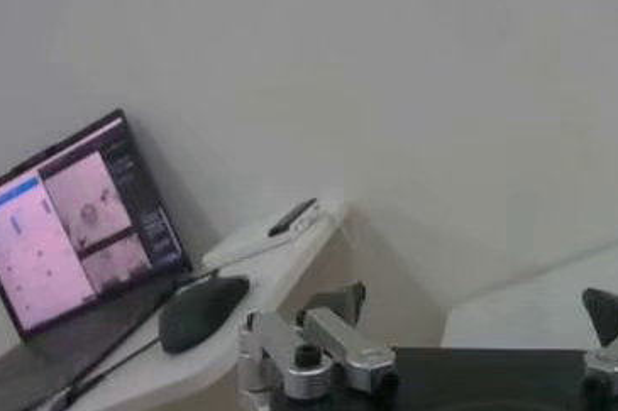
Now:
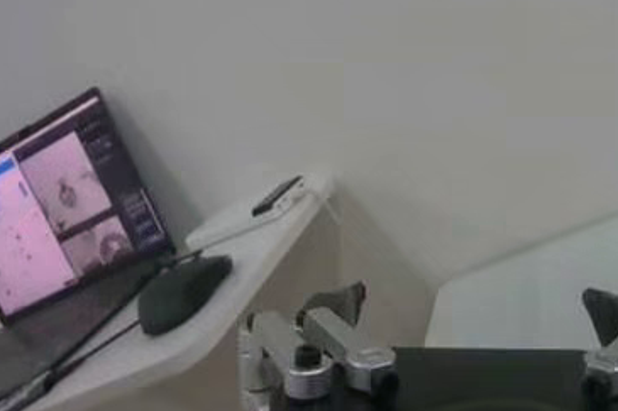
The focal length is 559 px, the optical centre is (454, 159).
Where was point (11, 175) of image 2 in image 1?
[35, 192]
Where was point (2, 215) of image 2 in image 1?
[25, 232]
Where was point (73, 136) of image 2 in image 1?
[97, 155]
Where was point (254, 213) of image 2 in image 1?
[271, 234]
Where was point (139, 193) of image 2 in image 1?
[158, 212]
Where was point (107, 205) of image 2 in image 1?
[127, 223]
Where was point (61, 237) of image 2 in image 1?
[82, 254]
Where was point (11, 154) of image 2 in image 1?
[35, 172]
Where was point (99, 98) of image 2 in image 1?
[122, 119]
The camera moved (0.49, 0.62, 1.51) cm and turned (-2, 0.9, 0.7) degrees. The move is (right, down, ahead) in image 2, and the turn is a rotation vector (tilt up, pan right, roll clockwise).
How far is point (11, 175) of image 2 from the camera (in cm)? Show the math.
Same point in image 1: (35, 192)
Lens distortion: too large to triangulate
Depth by eye ≈ 80.2 cm
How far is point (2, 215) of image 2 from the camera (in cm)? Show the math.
Same point in image 1: (25, 232)
Lens distortion: too large to triangulate
Depth by eye ≈ 82.2 cm
